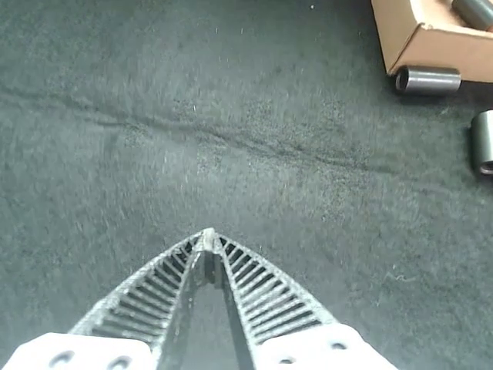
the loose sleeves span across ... 0.016 m
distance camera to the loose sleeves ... 0.210 m
